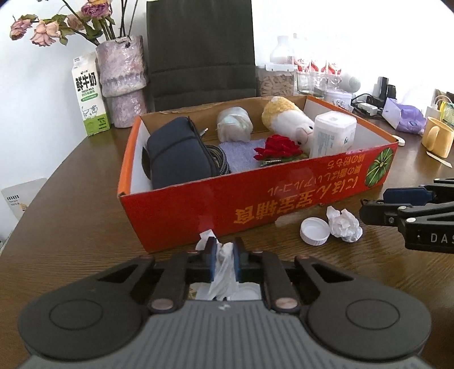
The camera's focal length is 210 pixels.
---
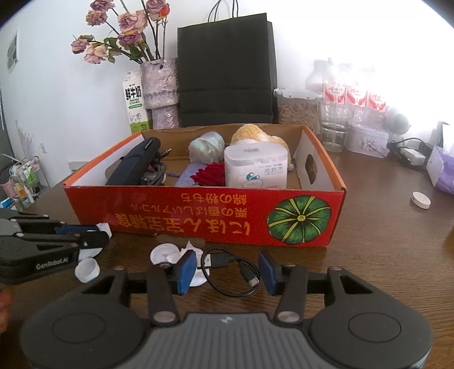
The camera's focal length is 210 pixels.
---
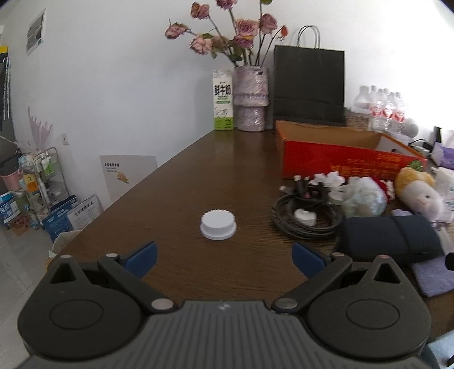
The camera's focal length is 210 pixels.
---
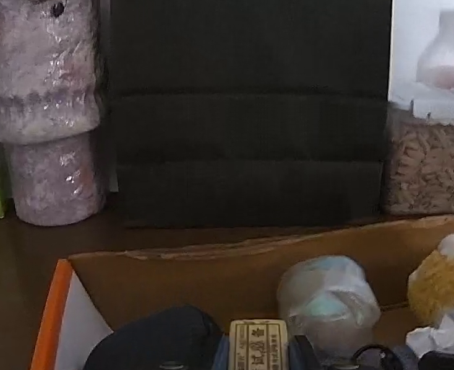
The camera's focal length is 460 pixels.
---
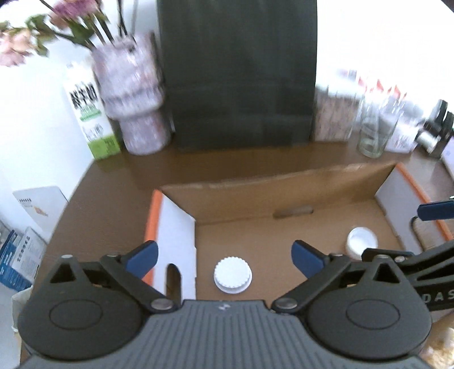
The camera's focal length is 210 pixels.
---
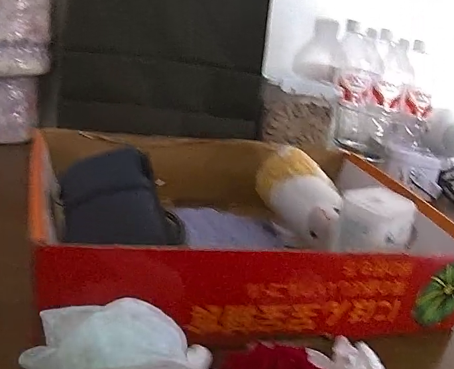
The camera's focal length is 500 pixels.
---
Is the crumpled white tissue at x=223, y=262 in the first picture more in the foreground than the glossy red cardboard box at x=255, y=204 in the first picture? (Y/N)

Y

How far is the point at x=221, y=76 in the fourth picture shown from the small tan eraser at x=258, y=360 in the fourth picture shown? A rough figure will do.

32 centimeters

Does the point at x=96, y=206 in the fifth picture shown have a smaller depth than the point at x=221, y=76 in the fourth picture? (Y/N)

Y

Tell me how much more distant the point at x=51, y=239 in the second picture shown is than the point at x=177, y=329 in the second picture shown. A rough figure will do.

7 centimeters

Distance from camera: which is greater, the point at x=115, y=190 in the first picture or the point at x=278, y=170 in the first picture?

the point at x=115, y=190 in the first picture

